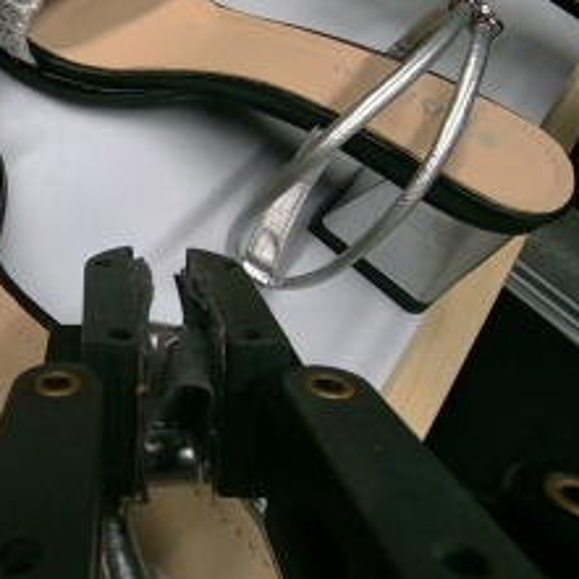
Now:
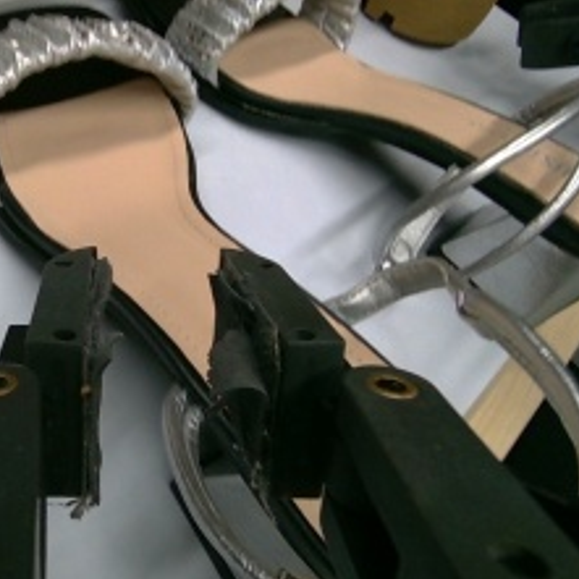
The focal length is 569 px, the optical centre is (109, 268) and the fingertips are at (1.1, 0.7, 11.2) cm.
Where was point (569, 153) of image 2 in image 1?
[451, 90]
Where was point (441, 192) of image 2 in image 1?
[301, 164]
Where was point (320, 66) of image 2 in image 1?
[165, 17]
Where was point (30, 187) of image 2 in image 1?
out of view
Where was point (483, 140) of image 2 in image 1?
[348, 88]
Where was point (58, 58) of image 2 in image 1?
out of view
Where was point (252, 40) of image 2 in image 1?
out of view
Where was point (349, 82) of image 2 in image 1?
[199, 33]
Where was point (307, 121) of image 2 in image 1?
[146, 91]
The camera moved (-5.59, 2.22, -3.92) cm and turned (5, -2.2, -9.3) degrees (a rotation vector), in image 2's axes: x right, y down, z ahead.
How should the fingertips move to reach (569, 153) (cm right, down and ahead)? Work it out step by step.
In image 1: (451, 90)
Lens distortion: small
Corrected for the turn = (451, 90) rotated by (-5, 2.2, 9.3) degrees = (495, 198)
Disparity in x = 495 - 569 = -74 px
Pixels from centre = 495 - 109 = 386 px
Depth = (focal length · move right - pixels from centre · move ahead) / disparity = (569 · (-5.59) - 386 · (-3.92)) / (-74) = (-3180.71 - (-1513.12)) / (-74) = -1667.59 / (-74) = 22.5 cm
Right of the camera ≈ 18.4 cm
Down from the camera ≈ -4.6 cm
From the fingertips = (right, down, depth) - fingertips = (18.4, -4.6, 22.5) - (1.1, 0.7, 11.2) = (17.3, -5.3, 11.3) cm
Between the fingers? no
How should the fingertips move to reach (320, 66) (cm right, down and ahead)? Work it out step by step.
In image 1: (165, 17)
Lens distortion: small
Corrected for the turn = (165, 17) rotated by (-5, 2.2, 9.3) degrees = (220, 86)
Disparity in x = 220 - 320 = -100 px
Pixels from centre = 220 - 109 = 111 px
Depth = (focal length · move right - pixels from centre · move ahead) / disparity = (569 · (-5.59) - 111 · (-3.92)) / (-100) = (-3180.71 - (-435.12)) / (-100) = -2745.59 / (-100) = 27.5 cm
Right of the camera = (x - centre x) · depth / focal length = (320 - 109) · 27.5 / 569 = 10.2 cm
Down from the camera = (y - centre y) · depth / focal length = (66 - 268) · 27.5 / 569 = -9.8 cm
From the fingertips = (right, down, depth) - fingertips = (10.2, -9.8, 27.5) - (1.1, 0.7, 11.2) = (9.1, -10.5, 16.3) cm
Between the fingers? no
